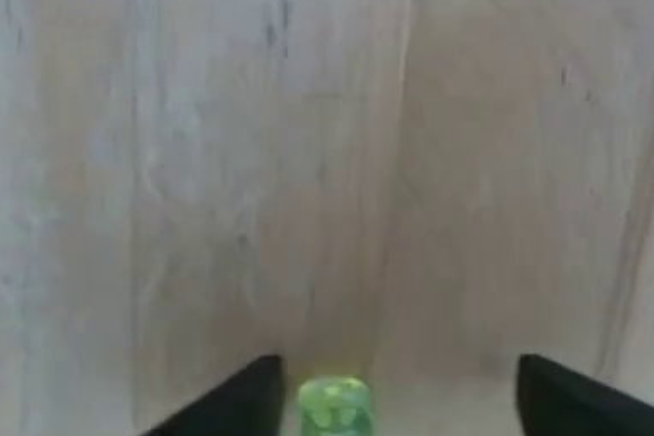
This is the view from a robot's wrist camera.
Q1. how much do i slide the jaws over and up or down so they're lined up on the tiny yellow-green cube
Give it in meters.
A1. left 0.012 metres, then down 0.010 metres

